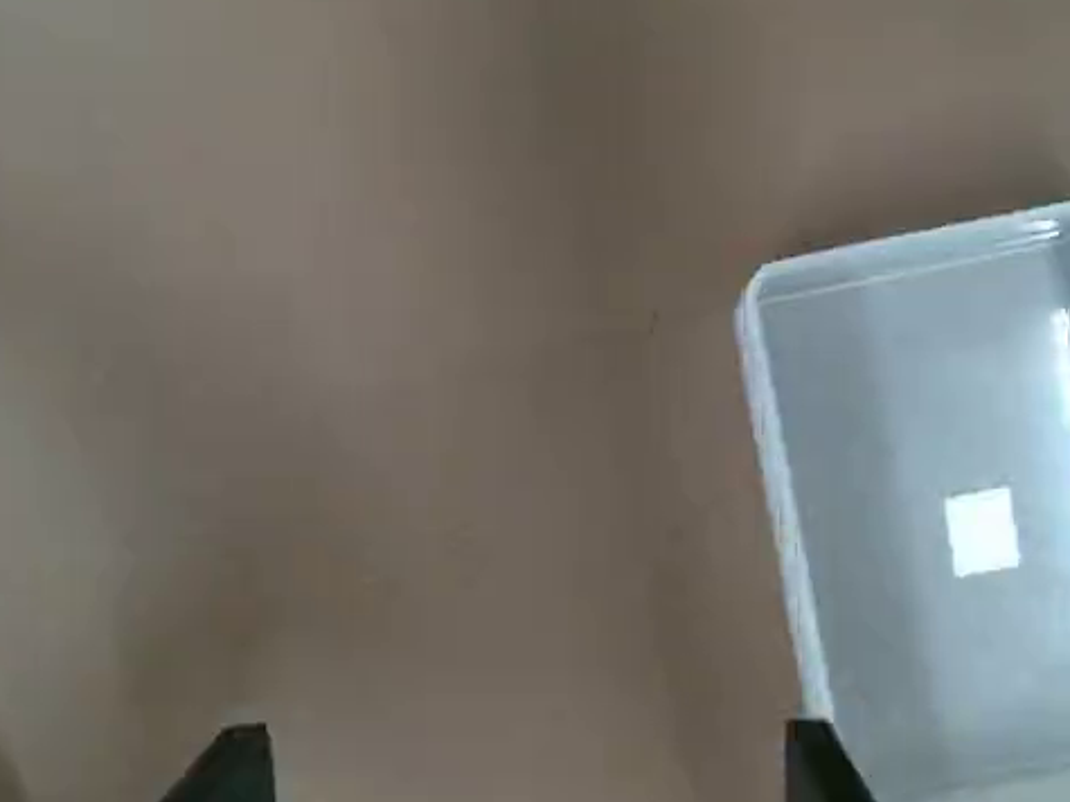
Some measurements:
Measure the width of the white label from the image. ~3.6cm
